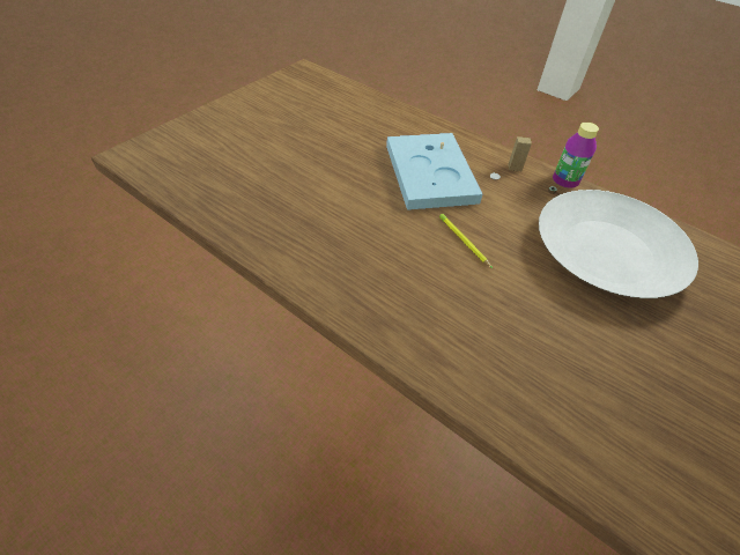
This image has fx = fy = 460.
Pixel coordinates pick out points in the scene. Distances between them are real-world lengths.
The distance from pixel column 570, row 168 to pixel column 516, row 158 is 0.097 metres.
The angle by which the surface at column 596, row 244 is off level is 0 degrees.
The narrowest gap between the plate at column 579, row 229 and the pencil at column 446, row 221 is 0.088 metres.
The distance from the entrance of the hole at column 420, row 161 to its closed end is 0.004 metres.
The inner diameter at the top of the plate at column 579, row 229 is 0.237 metres.
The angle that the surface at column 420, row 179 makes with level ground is 0 degrees.
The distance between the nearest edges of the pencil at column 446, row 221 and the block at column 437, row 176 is 0.025 metres.
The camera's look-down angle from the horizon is 49 degrees.
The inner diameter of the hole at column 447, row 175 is 0.049 metres.
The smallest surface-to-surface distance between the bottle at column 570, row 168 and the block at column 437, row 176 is 0.163 metres.
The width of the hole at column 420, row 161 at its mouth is 0.041 metres.
